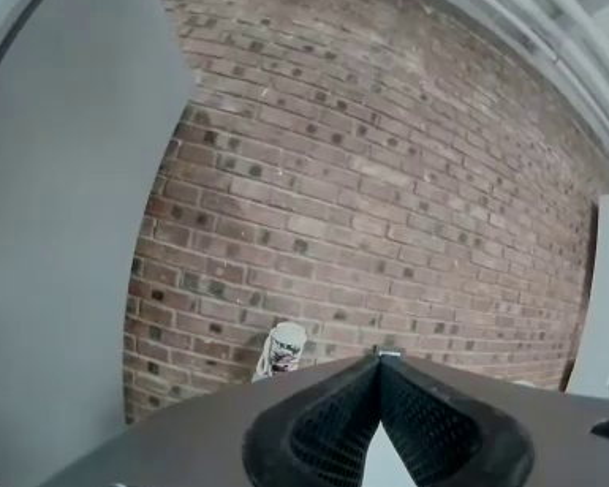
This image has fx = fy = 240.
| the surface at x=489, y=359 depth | 73.1 cm |
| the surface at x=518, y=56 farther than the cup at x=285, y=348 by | 18.8 cm |
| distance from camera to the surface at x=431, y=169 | 71.4 cm |
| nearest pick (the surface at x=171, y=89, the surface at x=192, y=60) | the surface at x=171, y=89 |
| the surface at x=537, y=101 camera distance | 75.9 cm |
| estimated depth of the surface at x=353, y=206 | 69.5 cm |
